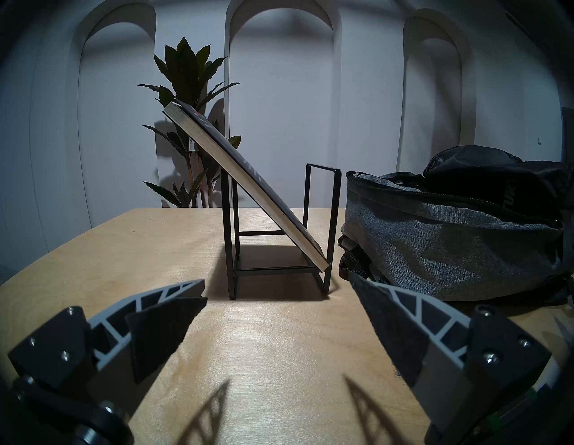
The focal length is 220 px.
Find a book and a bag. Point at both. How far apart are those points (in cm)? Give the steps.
Book: at (182, 113), depth ≈ 16.6 cm
Bag: at (477, 227), depth ≈ 17.8 cm
Difference in the image plane ≈ 27.8 cm
Depth difference = 17.8 − 16.6 = 1.2 cm
Total distance = √(difference in the image plane² + depth difference²) = √(27.8² + 1.2²) = 27.8 cm
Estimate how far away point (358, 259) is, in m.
0.30
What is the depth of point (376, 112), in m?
1.50
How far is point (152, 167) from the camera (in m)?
1.63
